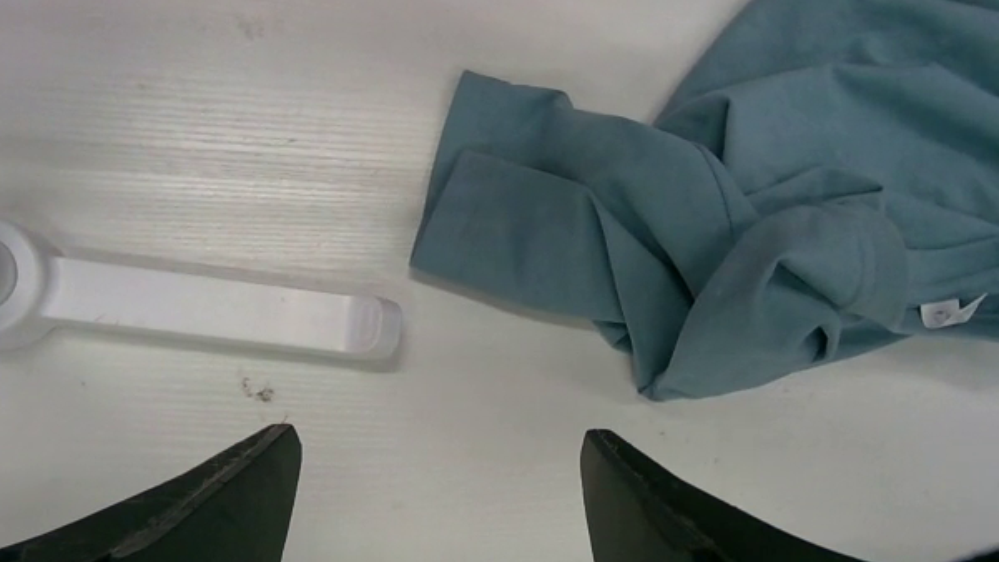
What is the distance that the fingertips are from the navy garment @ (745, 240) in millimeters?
188 mm.
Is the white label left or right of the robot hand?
Right.
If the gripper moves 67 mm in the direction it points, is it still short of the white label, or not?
Yes.
